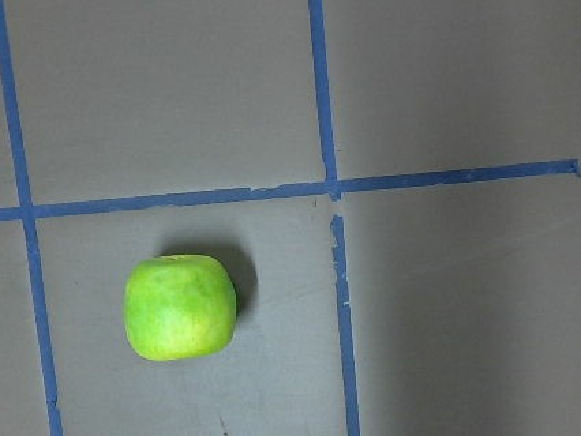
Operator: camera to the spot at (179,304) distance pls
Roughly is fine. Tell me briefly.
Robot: I'd say 43 centimeters.
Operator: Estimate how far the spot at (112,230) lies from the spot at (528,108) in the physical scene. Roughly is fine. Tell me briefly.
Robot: 33 centimeters
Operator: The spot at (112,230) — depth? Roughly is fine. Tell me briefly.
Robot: Depth: 50 centimeters.
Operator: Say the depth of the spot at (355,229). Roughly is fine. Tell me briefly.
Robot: I'd estimate 48 centimeters.
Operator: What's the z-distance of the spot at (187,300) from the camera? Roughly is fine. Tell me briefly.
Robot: 43 centimeters.
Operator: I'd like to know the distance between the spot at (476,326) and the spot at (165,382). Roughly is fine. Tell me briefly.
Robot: ~25 centimeters
